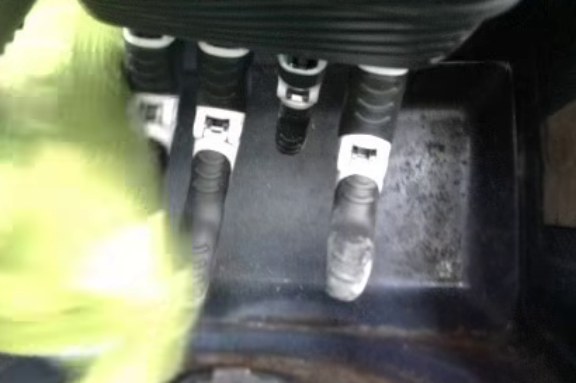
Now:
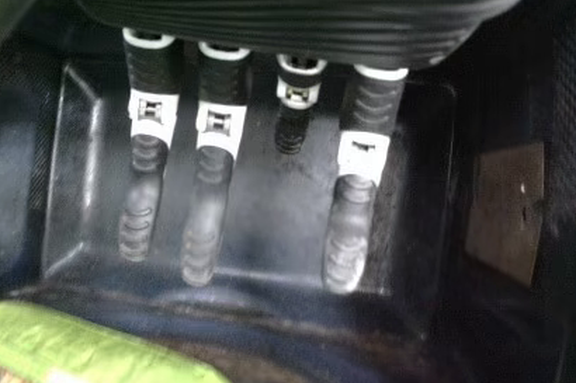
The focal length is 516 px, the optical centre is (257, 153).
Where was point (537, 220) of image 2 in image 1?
out of view
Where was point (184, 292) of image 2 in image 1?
[256, 308]
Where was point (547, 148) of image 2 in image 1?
out of view
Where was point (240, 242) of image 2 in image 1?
[309, 251]
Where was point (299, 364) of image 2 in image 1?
[383, 366]
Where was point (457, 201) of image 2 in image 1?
[528, 177]
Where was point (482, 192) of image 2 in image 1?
[554, 157]
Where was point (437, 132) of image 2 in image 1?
[497, 112]
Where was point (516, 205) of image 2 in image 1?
out of view
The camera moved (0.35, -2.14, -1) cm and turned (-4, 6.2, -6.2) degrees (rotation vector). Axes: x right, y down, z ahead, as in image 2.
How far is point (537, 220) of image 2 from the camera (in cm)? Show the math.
Match in image 1: out of view, so can't triangulate
Depth by eye ≈ 17.4 cm
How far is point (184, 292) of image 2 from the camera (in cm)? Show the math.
Match in image 1: (256, 308)
Lens distortion: small
Without the rotation = (256, 308) rotated by (4, -6.2, 6.2) degrees = (186, 267)
Parallax in y = 267 − 292 = -25 px
Pixels from centre = 267 − 153 = 114 px
Depth = (focal length × move down − pixels from centre × move ahead) / parallax = (516 × (-2.14) − 114 × (-1)) / (-25) = (-1104.24 − (-114)) / (-25) = -990.24 / (-25) = 39.6 cm
